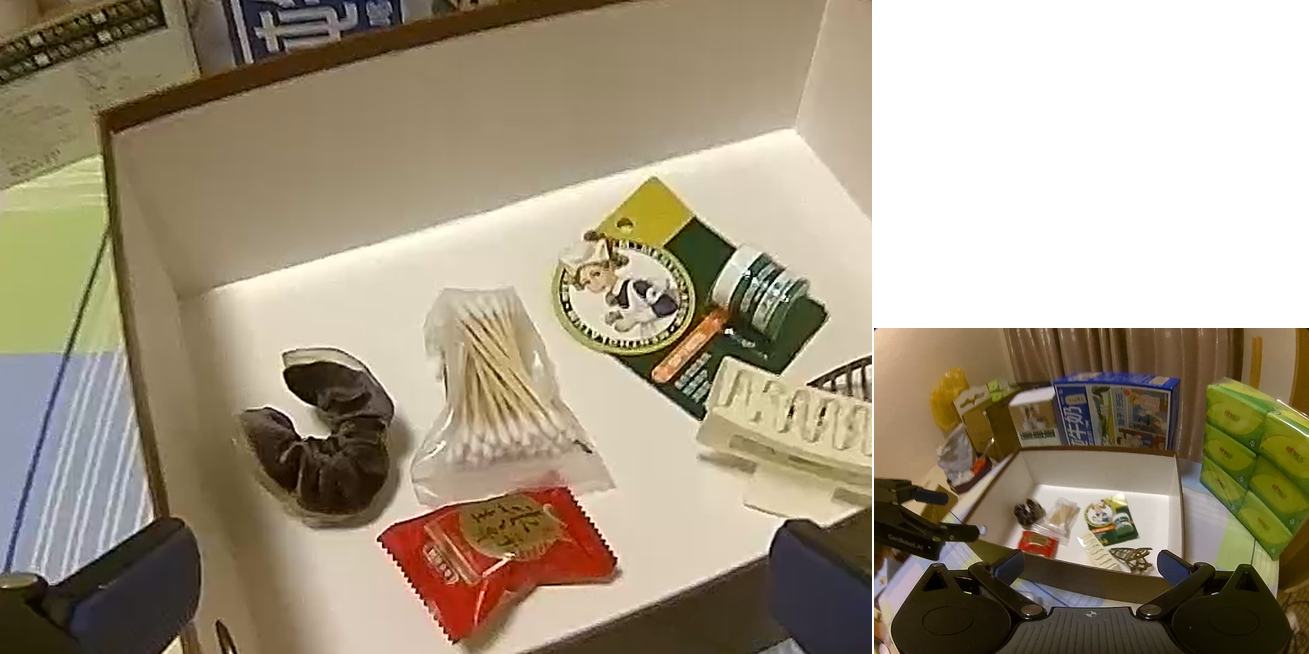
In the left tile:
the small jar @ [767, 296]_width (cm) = 3
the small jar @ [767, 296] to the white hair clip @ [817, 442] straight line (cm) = 8
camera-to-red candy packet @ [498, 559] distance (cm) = 30
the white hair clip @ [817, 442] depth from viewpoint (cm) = 31
